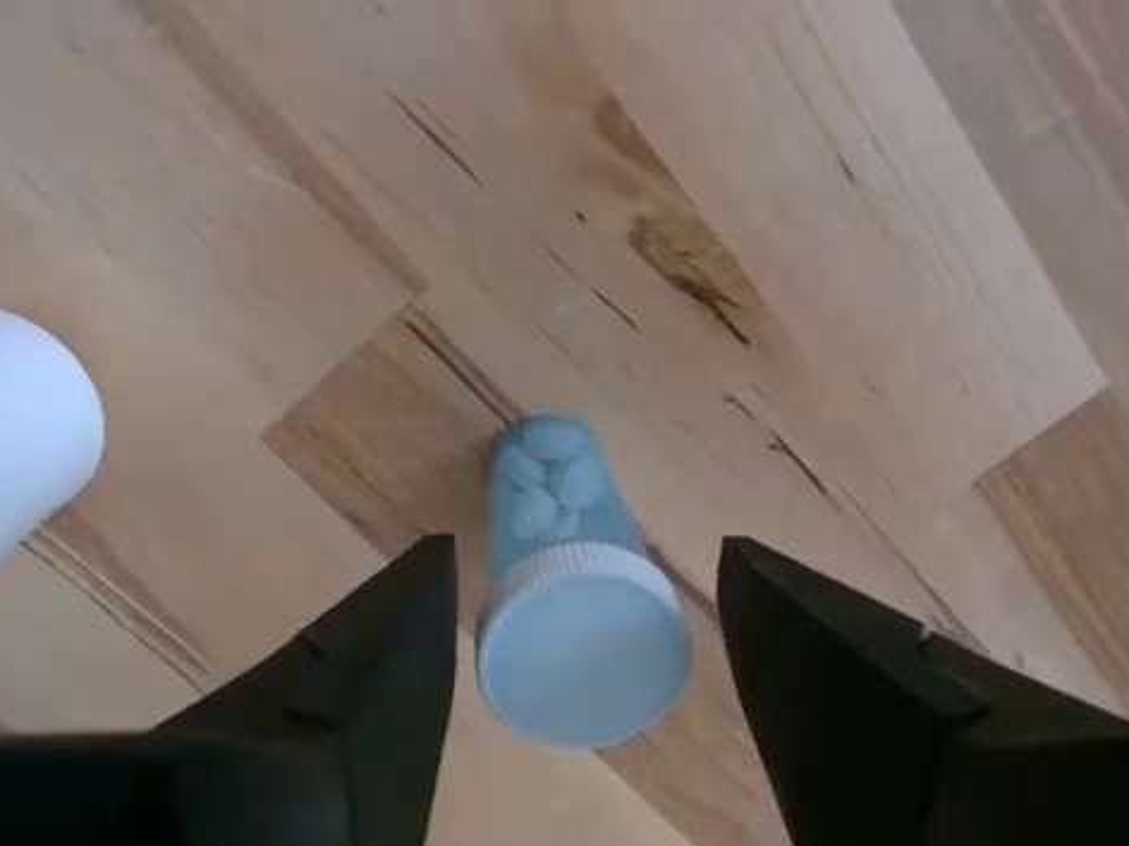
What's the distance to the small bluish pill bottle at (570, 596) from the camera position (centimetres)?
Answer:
~9.2cm
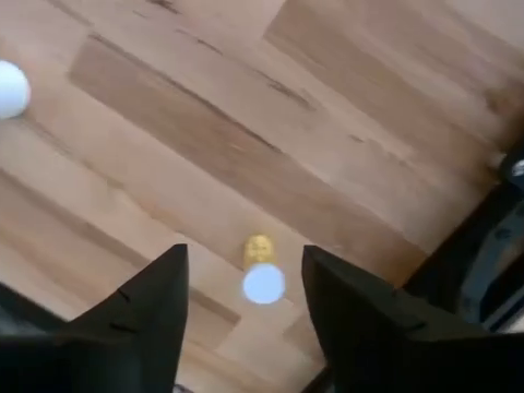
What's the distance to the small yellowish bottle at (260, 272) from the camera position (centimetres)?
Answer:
~22.0cm
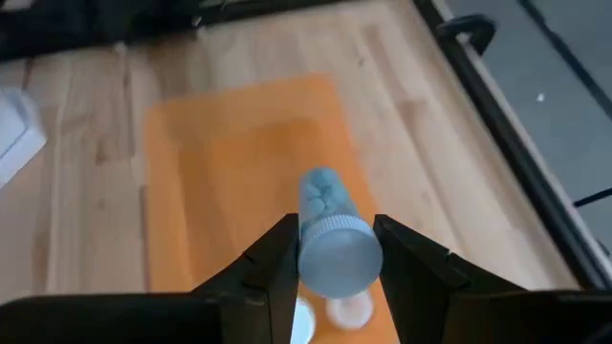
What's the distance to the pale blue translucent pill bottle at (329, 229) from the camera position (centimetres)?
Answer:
~8.9cm
